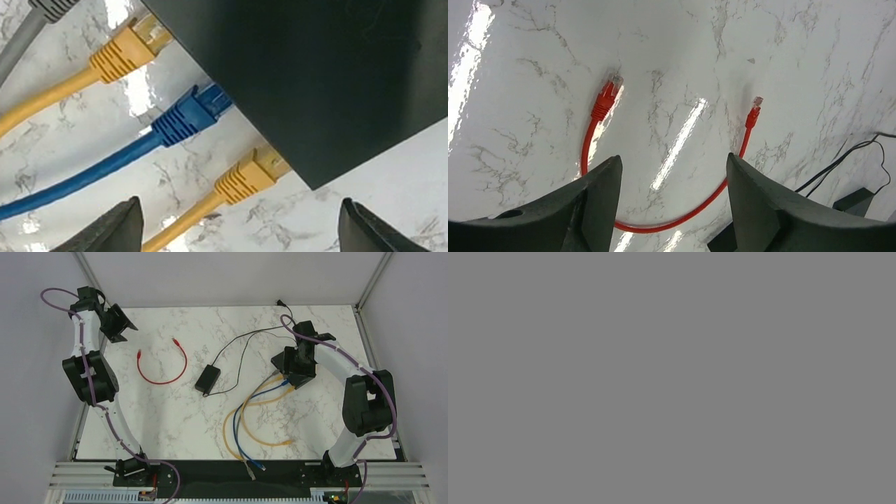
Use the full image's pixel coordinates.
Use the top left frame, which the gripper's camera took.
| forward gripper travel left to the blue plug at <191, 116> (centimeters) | 4.1 |
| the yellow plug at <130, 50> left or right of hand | left |
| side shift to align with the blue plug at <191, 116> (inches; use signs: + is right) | -0.6 |
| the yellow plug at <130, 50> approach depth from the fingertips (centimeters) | 4.9 |
